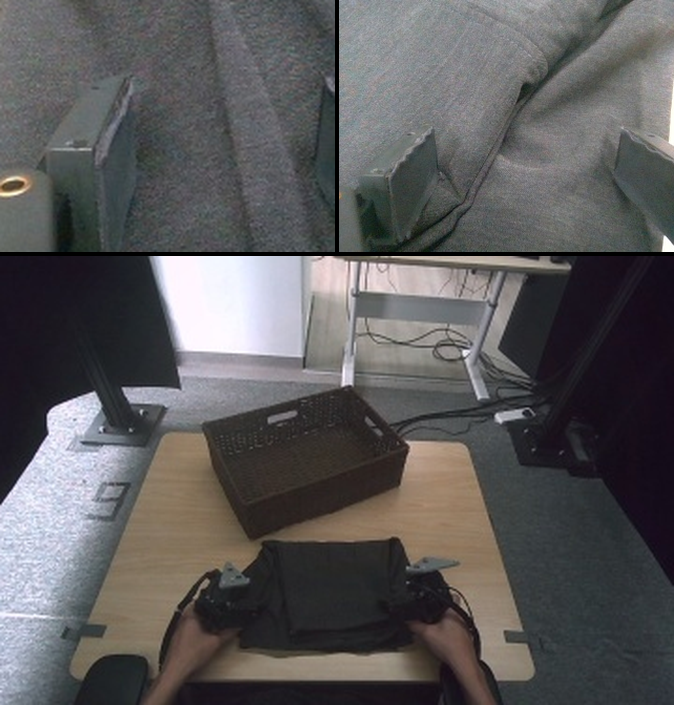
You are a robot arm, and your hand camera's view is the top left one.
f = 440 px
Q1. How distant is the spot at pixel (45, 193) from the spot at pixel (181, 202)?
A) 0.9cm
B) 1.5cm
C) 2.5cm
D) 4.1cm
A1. D

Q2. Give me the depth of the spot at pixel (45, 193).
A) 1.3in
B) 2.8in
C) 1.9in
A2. B

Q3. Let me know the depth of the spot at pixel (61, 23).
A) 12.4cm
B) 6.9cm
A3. A

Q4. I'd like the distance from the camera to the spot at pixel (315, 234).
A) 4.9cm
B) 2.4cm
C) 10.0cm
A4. C

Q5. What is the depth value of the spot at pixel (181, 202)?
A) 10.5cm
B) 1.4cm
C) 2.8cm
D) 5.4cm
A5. A

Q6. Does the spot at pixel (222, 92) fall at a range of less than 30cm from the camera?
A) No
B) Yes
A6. B

